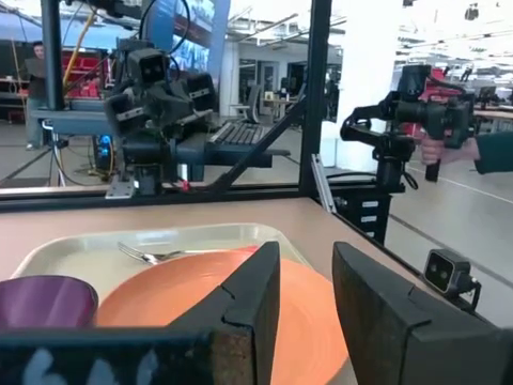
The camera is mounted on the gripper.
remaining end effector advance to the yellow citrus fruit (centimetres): Not in this picture
